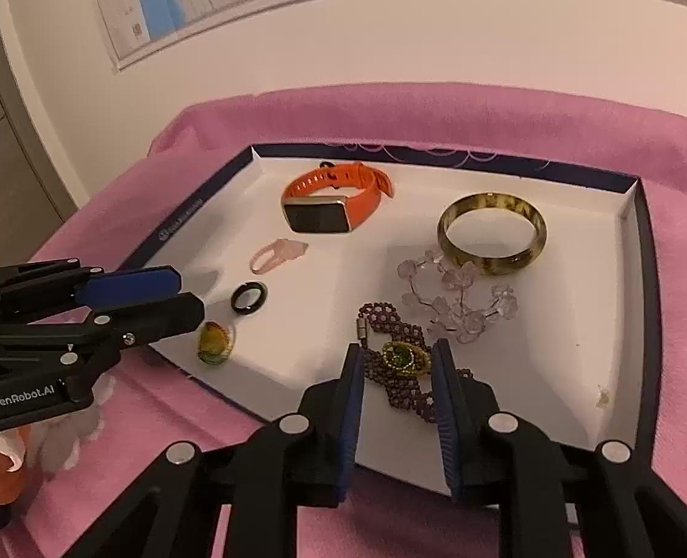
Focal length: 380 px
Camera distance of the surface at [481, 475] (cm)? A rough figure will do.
7 cm.
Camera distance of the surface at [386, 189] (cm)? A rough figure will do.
24 cm.
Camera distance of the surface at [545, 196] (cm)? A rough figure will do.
20 cm.
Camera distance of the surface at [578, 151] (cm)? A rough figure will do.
23 cm.
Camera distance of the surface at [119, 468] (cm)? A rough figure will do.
16 cm.
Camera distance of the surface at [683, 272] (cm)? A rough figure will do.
14 cm.
